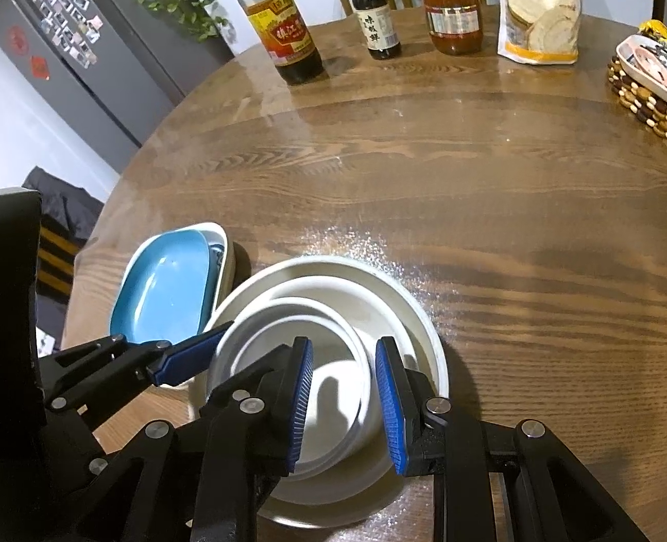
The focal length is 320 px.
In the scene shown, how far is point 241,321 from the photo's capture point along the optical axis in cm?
14.7

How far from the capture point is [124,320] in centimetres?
25.9

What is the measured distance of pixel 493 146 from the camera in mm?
234

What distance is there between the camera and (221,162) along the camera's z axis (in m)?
0.357

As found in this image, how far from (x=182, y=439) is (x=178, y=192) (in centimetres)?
36.1

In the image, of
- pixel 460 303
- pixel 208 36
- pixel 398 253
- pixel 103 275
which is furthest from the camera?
pixel 208 36

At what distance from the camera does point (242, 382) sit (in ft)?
0.374

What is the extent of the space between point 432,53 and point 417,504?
0.467 m

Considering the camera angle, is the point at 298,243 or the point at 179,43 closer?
the point at 298,243

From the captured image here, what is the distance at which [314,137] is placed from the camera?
31.3cm

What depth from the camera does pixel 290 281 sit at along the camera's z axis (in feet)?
0.559

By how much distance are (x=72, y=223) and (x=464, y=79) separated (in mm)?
1100

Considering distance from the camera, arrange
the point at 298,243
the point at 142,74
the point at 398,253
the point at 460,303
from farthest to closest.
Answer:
the point at 142,74 > the point at 298,243 > the point at 398,253 > the point at 460,303

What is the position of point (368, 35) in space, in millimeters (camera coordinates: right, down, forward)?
(43, -301, 324)

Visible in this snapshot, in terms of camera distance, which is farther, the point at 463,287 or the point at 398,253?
the point at 398,253

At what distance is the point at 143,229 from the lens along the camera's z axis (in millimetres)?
358

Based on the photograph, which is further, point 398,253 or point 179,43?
point 179,43

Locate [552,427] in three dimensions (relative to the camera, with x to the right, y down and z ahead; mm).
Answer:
(126, 93, 135)

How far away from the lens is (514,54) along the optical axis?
10.51 inches

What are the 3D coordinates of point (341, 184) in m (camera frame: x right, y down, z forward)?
(0.007, -0.076, 0.269)

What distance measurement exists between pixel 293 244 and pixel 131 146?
1.572 meters

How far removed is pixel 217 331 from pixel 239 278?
0.111 meters

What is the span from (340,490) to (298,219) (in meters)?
0.209
